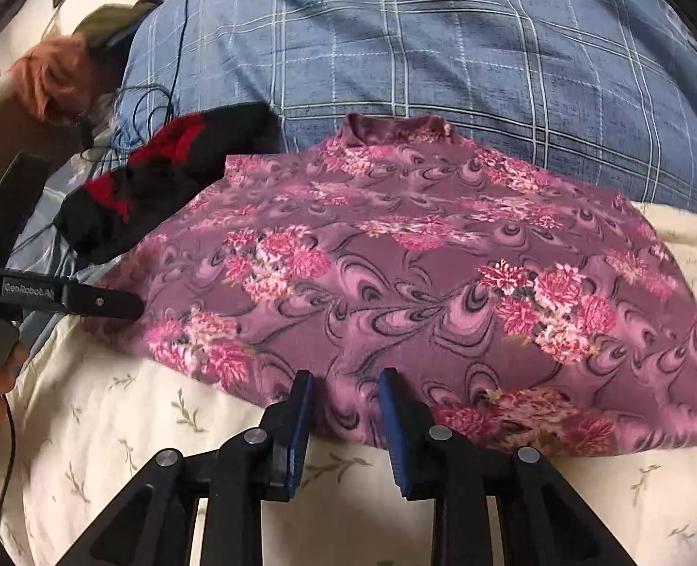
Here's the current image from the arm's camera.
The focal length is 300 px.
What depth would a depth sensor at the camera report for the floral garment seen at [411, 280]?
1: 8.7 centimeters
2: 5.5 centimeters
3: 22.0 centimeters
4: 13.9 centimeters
4
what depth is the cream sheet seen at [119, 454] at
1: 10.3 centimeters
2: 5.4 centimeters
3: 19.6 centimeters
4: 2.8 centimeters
1
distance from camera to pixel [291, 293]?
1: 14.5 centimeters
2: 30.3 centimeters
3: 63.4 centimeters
1
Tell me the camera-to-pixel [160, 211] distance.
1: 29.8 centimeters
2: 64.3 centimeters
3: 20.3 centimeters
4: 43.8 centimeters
1
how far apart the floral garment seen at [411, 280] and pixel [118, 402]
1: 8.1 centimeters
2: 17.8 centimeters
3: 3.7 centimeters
2
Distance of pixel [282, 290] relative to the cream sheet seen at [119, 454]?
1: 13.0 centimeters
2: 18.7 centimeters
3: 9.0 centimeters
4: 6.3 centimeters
1
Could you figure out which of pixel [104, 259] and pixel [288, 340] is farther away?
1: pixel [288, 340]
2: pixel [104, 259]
2
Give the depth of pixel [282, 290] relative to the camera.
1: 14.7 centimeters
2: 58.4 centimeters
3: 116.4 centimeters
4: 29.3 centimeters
1
